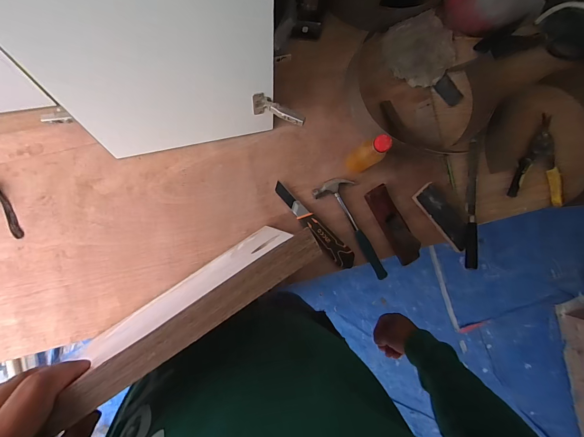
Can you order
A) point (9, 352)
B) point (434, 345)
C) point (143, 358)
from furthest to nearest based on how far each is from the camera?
point (9, 352)
point (434, 345)
point (143, 358)

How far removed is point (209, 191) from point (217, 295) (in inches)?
19.14

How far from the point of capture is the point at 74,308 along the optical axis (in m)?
0.631

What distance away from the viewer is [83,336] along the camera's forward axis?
0.630 metres

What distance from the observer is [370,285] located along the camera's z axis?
130.8 cm

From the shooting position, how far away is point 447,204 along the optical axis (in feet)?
2.350

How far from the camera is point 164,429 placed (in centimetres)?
22.7

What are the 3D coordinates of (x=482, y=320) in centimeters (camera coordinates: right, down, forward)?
(83.9, 45.0, 133.7)

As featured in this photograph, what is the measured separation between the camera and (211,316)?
0.716ft

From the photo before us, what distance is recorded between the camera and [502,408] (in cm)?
41.4

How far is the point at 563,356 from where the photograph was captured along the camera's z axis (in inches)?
53.46

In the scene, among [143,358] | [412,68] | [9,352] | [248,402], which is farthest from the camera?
[412,68]

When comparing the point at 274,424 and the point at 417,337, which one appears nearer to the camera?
the point at 274,424

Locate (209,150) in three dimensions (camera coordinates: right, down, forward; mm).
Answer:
(-184, -151, 678)

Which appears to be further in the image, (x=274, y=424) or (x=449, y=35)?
(x=449, y=35)

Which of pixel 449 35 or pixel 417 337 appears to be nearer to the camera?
pixel 417 337

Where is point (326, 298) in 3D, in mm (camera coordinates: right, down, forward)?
(149, 344, 1300)

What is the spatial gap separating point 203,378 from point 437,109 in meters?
0.761

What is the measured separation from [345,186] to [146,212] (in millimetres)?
440

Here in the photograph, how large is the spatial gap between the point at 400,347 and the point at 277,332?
0.360m

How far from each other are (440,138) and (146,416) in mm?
782

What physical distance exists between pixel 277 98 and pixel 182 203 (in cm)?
32.8

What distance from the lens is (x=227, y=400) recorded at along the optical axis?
0.245 meters
